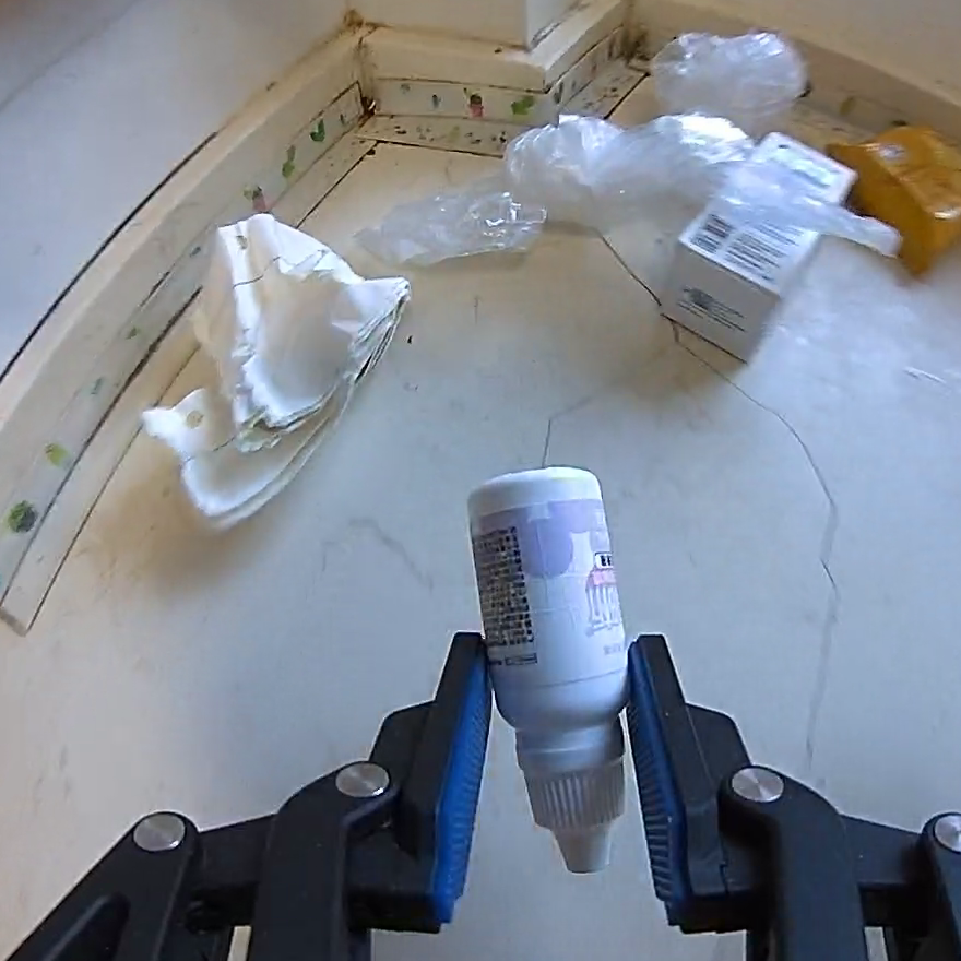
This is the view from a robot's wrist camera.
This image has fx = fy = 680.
Quick check: how far is the white carton at pixel (743, 262) from the yellow packet at pixel (923, 191)? Use m. 0.104
What's the distance to the pale counter at pixel (355, 623) from the camera position? Use m. 0.145
Tell me the distance from the camera to the small white dropper bottle at pixel (546, 601). Use m. 0.106
gripper aperture needed for the small white dropper bottle at pixel (546, 601)? Use m. 0.022
